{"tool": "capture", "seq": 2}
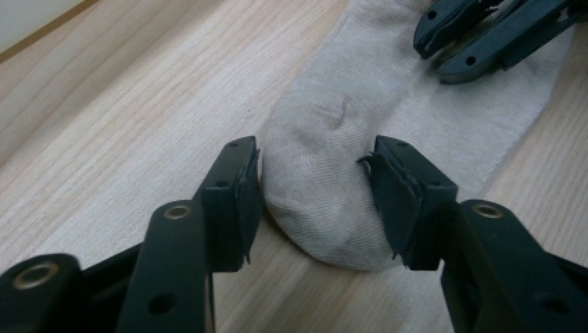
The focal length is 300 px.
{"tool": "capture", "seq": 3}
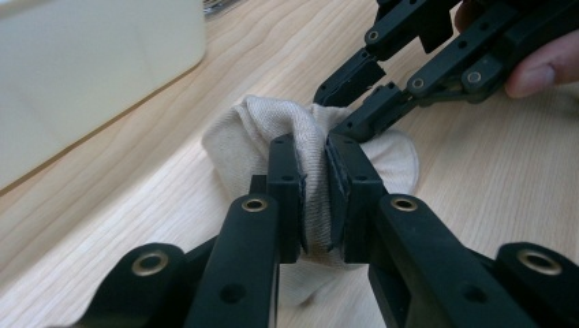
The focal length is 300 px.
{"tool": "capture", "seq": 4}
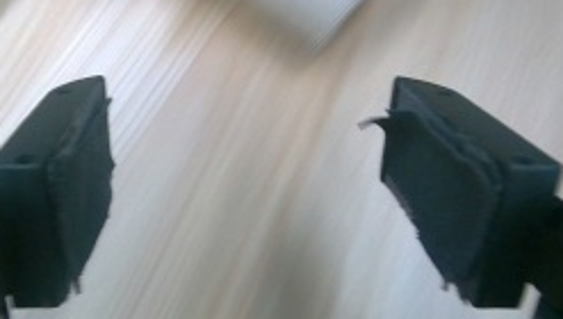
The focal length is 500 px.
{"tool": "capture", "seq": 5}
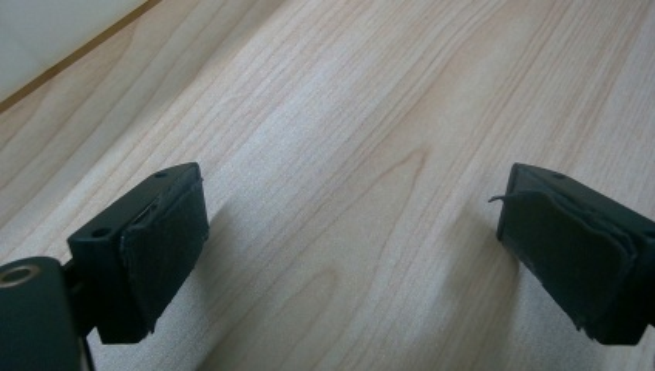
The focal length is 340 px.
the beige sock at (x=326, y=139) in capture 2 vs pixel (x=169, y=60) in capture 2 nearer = beige sock at (x=326, y=139) in capture 2
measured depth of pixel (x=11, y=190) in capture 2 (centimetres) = 10.6
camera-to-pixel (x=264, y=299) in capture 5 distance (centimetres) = 9.1
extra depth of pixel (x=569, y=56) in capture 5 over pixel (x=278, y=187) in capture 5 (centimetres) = 2.2
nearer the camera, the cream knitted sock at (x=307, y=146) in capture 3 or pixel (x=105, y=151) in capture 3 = cream knitted sock at (x=307, y=146) in capture 3
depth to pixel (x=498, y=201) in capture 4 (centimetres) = 7.1
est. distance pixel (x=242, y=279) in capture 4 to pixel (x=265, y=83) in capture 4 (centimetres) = 6.0
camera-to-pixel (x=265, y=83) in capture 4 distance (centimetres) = 15.6
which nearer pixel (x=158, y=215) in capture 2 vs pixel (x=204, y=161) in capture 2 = pixel (x=158, y=215) in capture 2
